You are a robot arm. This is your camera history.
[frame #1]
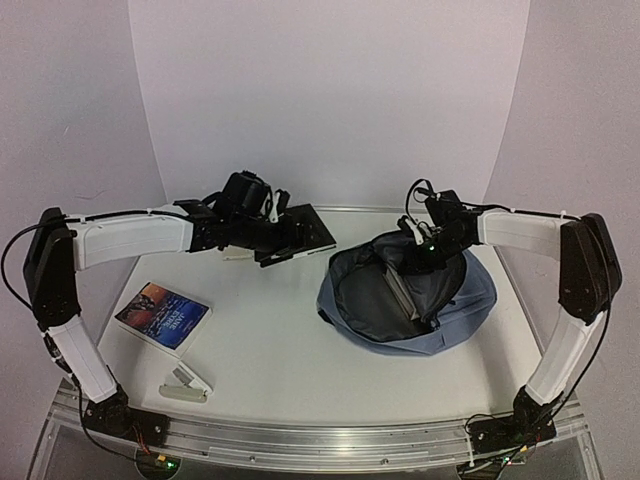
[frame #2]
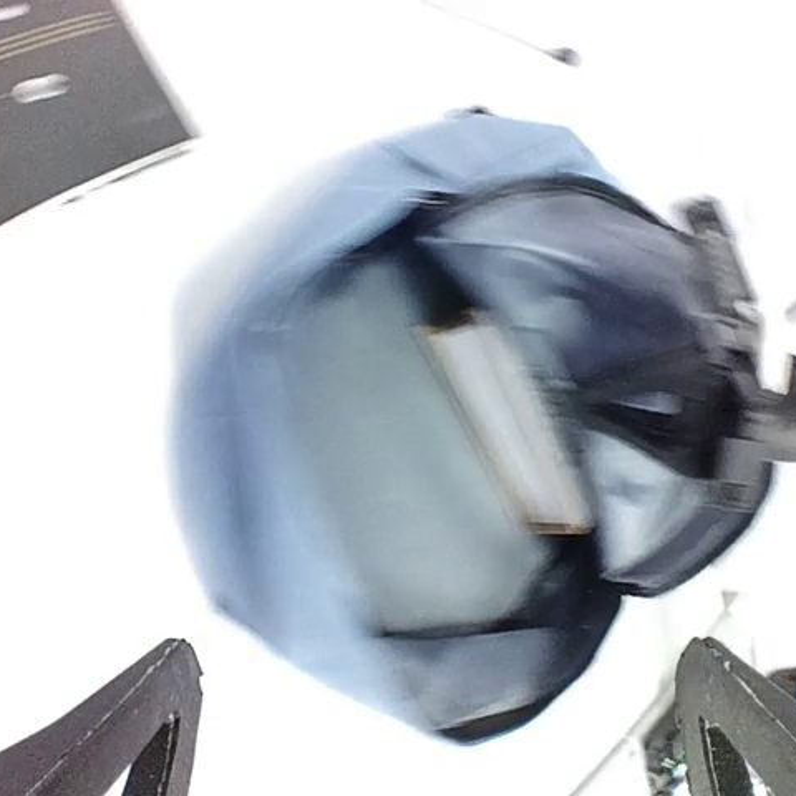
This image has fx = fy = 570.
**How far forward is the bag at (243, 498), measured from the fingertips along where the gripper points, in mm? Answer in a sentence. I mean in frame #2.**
In the gripper's forward direction, the gap from the tips to the bag at (243, 498) measures 126 millimeters.

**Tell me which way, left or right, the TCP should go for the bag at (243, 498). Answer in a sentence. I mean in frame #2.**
Relative to my fingers, the bag at (243, 498) is on my left.

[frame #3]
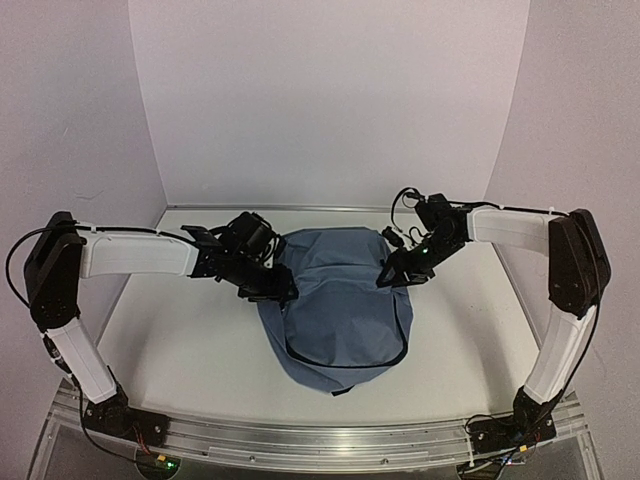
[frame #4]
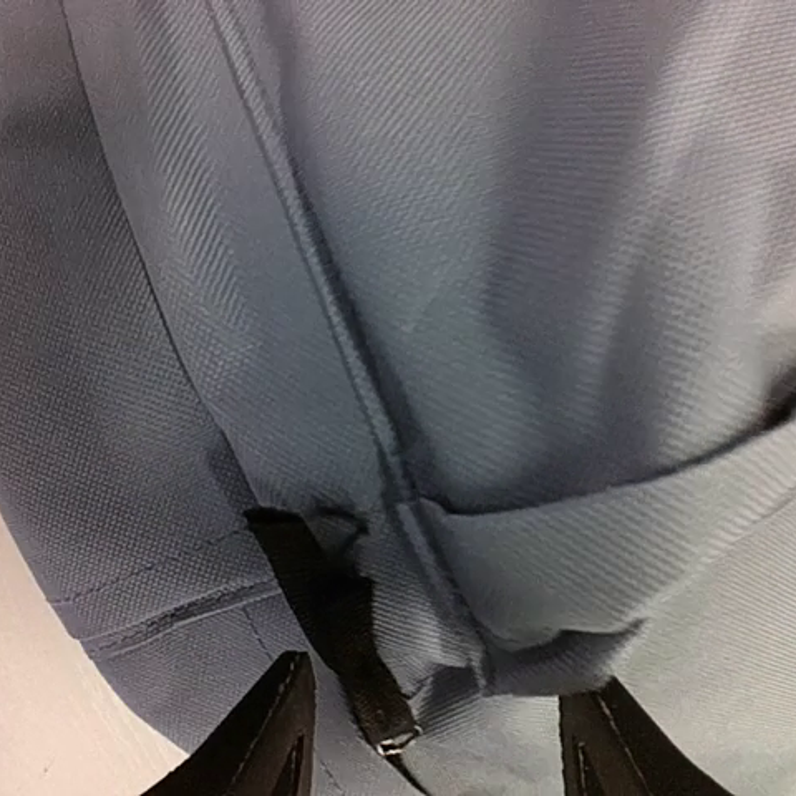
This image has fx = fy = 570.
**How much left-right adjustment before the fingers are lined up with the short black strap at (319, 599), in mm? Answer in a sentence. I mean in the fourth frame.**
Centering the tool tip on the short black strap at (319, 599) calls for a sideways translation of 25 millimeters left.

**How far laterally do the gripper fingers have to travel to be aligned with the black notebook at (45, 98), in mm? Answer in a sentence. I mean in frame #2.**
To line the gripper up with the black notebook at (45, 98), it needs to move 197 millimeters left.

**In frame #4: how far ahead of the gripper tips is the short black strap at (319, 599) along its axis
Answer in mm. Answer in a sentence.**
The approach depth from the fingertips to the short black strap at (319, 599) is about 13 millimeters.

